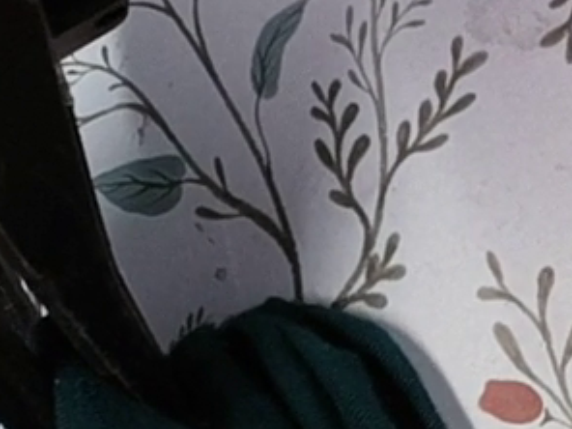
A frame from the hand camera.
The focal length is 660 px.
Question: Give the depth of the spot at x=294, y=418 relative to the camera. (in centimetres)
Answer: 10.2 centimetres from the camera.

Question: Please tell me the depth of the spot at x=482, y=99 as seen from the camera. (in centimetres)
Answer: 11.7 centimetres, roughly.

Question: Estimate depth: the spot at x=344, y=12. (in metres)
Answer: 0.138 metres from the camera.

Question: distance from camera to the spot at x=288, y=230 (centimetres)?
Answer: That's 12.9 centimetres.

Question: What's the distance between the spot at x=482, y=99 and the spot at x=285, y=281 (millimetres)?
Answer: Around 51 millimetres.

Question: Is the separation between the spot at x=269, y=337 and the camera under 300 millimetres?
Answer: Yes

